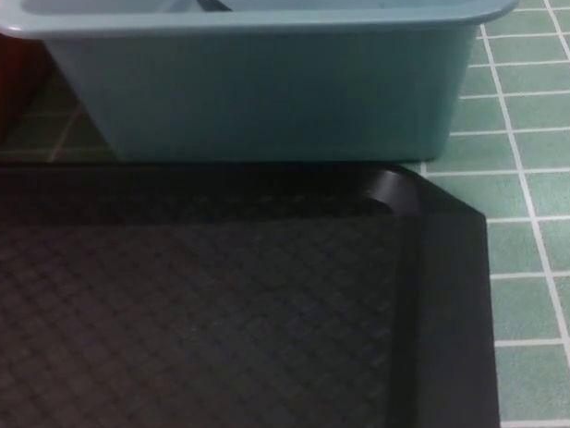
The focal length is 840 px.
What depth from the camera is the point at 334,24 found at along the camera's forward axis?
33.8 cm

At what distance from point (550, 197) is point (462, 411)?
0.155m

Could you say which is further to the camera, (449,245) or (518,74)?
(518,74)

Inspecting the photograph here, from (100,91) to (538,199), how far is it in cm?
20.4

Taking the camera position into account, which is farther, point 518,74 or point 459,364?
point 518,74

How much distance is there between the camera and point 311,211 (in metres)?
0.389

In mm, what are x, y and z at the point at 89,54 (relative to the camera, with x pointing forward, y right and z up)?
(374, -81, 67)

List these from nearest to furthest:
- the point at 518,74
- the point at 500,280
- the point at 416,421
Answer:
the point at 416,421 < the point at 500,280 < the point at 518,74

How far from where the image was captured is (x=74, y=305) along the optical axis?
35.9 cm

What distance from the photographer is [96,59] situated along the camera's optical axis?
1.232 feet

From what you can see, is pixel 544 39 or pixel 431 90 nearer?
pixel 431 90

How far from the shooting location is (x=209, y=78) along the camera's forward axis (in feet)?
1.247

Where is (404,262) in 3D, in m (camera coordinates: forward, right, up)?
(0.348, 0.049, -0.020)

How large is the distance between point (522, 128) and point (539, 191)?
6.0 centimetres

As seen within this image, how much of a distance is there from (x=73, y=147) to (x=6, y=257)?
100 mm

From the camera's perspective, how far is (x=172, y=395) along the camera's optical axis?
308mm

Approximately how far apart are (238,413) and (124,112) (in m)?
0.169

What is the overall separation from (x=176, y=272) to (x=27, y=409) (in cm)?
8.1

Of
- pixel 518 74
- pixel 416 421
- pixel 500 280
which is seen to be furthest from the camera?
pixel 518 74

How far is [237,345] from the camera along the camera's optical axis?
1.063 feet

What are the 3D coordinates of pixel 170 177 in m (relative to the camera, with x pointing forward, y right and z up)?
(0.418, -0.054, 0.017)

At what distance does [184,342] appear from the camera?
12.99 inches

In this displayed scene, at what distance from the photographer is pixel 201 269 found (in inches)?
14.42
